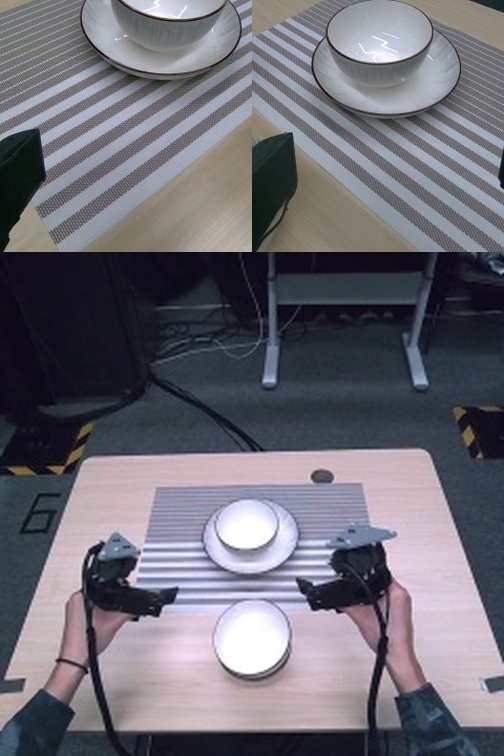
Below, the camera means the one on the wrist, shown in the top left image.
1. distance from camera to the grey striped placemat located at <121, 137>?
Maybe 0.218 meters.
2. Which is nearer to us in this shot, the white bowl located at <168, 20> or the surface at <5, 127>?
Pretty sure it's the white bowl located at <168, 20>.
3. Is the surface at <156, 126> set back farther from the camera than the white plate located at <131, 52>? (Y/N)
N
4. Is the surface at <170, 212> at a shallower depth than the surface at <153, 85>? (Y/N)
Y
5. Tell me which of the surface at <37, 222> and the surface at <29, 118> is more distant from the lens.
I think the surface at <29, 118>.
